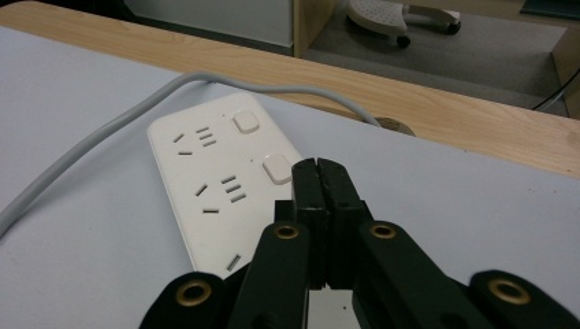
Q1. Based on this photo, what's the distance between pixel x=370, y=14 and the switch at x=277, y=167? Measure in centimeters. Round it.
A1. About 163 cm.

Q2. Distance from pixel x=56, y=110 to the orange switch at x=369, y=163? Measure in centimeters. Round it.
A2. The camera can't see the orange switch from here.

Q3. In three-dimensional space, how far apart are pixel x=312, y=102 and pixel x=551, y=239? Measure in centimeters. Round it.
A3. Somewhere around 19 cm.

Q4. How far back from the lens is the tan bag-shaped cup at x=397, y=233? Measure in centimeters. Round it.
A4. I can't find the tan bag-shaped cup in this picture.

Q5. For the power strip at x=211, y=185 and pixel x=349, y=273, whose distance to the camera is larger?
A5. I'd go with the power strip at x=211, y=185.

